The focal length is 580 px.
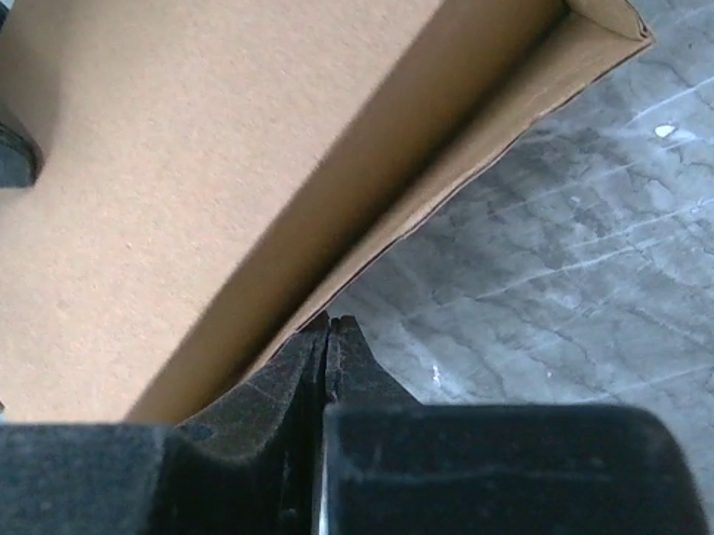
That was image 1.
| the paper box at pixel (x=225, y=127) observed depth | 11.7 centimeters |
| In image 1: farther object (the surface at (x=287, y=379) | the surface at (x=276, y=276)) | the surface at (x=276, y=276) |
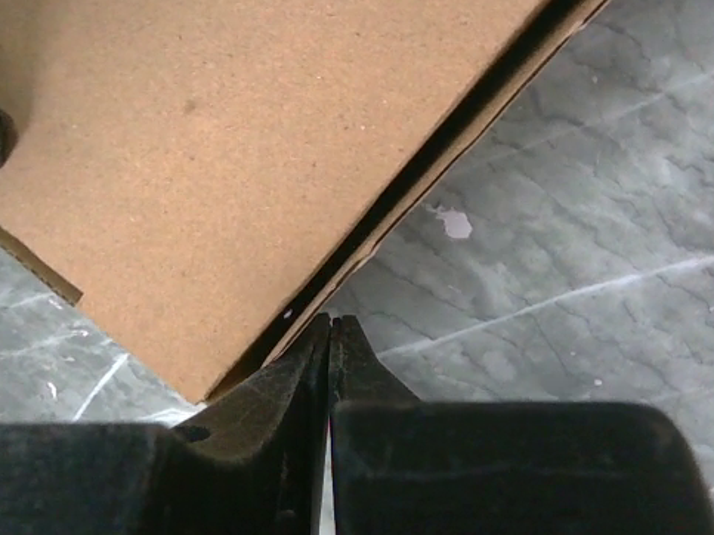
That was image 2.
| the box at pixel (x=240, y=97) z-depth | 9.2 centimeters |
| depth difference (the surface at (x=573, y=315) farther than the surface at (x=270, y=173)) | 5.2 centimeters |
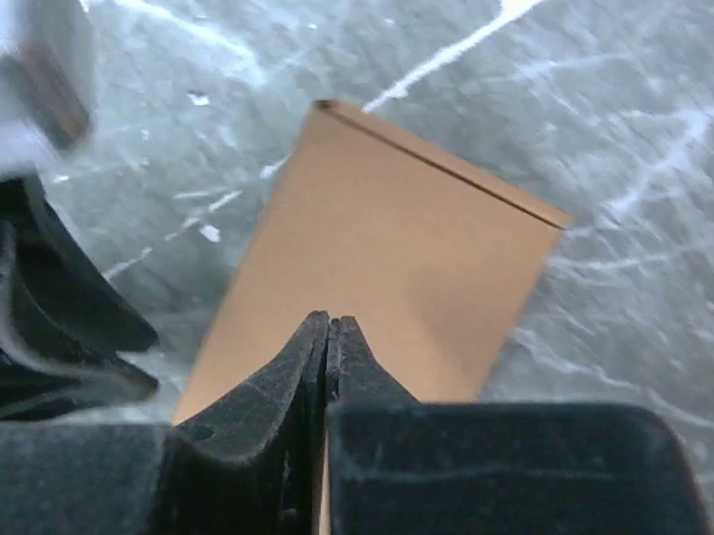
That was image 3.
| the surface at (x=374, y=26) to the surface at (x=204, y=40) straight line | 7.4 centimeters |
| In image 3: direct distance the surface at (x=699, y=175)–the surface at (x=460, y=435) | 24.8 centimeters |
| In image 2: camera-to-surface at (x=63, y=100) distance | 9.8 centimeters |
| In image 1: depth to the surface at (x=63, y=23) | 13.2 centimeters |
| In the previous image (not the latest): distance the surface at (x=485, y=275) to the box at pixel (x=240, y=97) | 8.1 centimeters |
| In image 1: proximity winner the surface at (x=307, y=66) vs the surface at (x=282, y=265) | the surface at (x=307, y=66) |
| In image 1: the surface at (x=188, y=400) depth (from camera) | 15.4 centimeters |
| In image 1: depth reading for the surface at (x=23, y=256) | 15.0 centimeters |
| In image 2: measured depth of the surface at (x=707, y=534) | 3.1 centimeters |
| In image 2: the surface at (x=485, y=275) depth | 14.8 centimeters |
